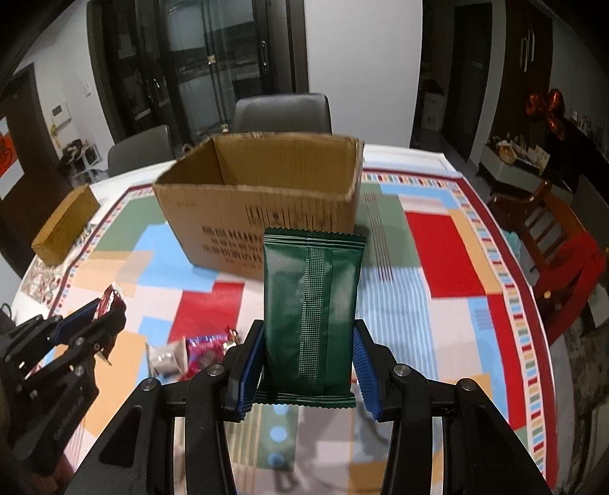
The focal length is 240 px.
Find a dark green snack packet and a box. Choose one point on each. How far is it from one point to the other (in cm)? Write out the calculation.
Dark green snack packet: at (312, 305), depth ≈ 11.2 cm
Box: at (243, 213), depth ≈ 21.8 cm
Offset in the image plane ≈ 9.3 cm
Depth offset = 21.8 - 11.2 = 10.6 cm
Total distance = √(offset in the image plane² + depth offset²) = √(9.3² + 10.6²) = 14.1 cm
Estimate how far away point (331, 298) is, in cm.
11.3
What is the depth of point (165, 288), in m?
0.317
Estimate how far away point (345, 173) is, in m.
0.308
